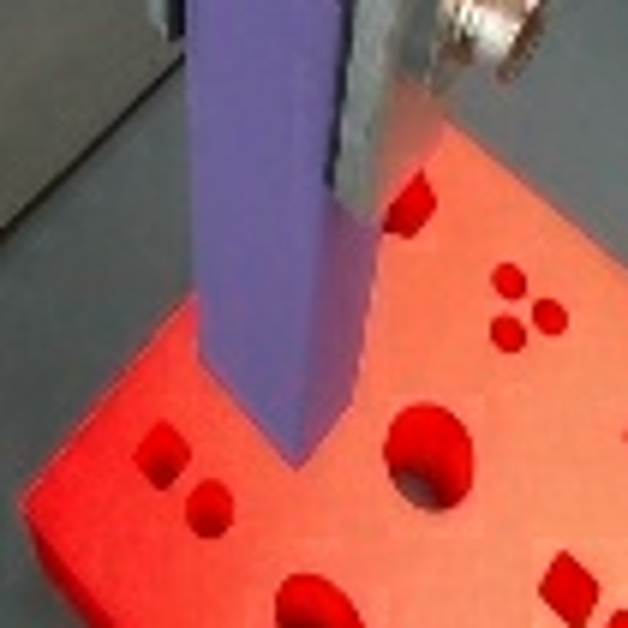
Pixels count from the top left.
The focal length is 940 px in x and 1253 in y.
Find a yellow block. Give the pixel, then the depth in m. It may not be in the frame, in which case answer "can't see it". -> can't see it
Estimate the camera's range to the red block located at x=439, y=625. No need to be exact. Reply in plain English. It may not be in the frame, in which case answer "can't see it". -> 0.34 m or so.
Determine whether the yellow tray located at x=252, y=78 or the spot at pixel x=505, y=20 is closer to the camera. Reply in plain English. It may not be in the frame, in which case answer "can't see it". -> can't see it
